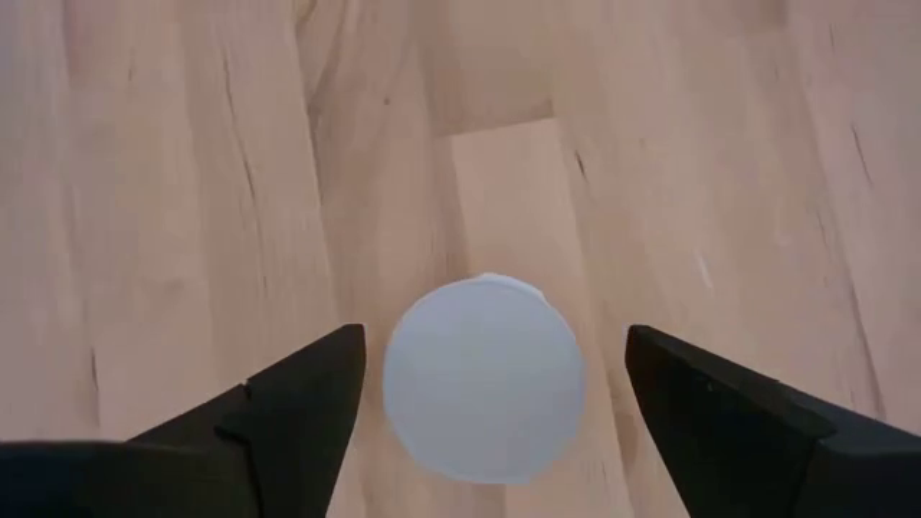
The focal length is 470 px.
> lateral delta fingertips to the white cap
Left by 0.005 m
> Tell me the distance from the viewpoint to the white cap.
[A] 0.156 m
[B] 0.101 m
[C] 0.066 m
[B] 0.101 m
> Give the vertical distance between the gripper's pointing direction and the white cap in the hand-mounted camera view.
Down by 0.001 m
